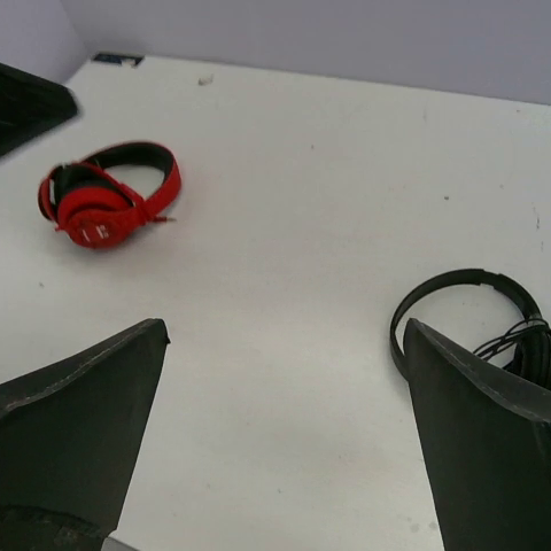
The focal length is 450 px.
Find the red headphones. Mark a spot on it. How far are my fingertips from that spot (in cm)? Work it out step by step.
Where the fingertips would meet: pixel (283, 332), depth: about 14.9 cm
Red headphones: pixel (93, 207), depth: about 53.6 cm
Ahead = object depth - fingertip depth = 53.6 - 14.9 = 38.7 cm
Right of the fingertips: about -24.4 cm
Down from the fingertips: about -10.7 cm
Total distance = sqrt(ahead^2 + right^2 + down^2) = sqrt(38.7^2 + (-24.4)^2 + (-10.7)^2) = 47.0 cm
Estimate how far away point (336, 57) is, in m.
0.710
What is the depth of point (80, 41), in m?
0.861
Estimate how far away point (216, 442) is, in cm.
44.2
